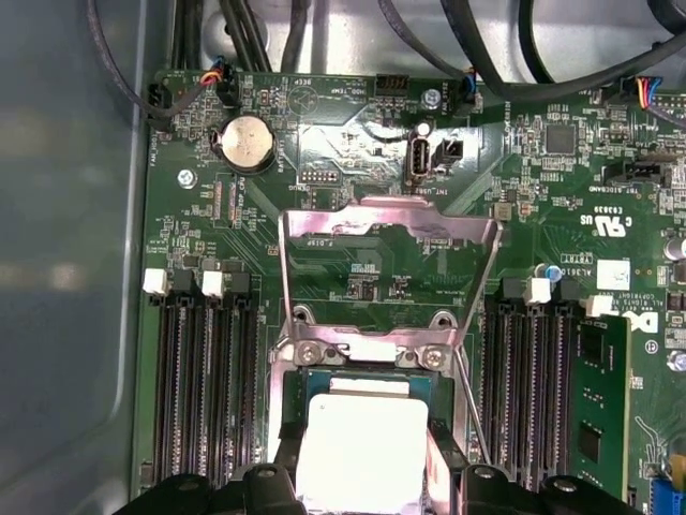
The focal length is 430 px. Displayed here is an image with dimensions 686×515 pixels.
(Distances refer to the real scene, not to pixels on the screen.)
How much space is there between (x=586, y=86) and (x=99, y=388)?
0.209m

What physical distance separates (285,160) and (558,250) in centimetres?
11.3

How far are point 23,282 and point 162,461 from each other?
0.089 metres

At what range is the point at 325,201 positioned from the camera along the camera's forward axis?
16.6 cm

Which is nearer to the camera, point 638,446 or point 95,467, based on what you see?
point 95,467

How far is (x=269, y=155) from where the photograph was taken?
16.2 cm

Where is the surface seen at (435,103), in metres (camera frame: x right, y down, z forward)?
(0.037, -0.062, 0.167)

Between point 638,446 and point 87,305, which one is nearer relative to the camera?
point 87,305

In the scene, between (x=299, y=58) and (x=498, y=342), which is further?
(x=299, y=58)

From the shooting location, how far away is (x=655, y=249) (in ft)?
0.544

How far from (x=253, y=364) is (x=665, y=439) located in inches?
6.39

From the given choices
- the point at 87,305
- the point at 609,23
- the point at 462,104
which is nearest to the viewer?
the point at 87,305

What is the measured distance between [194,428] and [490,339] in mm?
118

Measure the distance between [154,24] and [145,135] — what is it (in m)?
0.047

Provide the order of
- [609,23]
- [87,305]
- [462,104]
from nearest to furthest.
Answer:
[87,305] → [462,104] → [609,23]

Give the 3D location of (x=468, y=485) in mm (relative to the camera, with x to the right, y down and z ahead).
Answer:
(30, 53, 100)

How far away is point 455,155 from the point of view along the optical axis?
161 mm

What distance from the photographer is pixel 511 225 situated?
0.166 metres

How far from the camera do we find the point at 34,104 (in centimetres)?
11.0

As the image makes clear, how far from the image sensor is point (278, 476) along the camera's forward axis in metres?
0.099

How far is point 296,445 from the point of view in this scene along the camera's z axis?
0.432 feet

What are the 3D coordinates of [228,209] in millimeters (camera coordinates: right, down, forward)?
(-44, -20, 166)

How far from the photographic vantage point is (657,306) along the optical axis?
0.165 metres
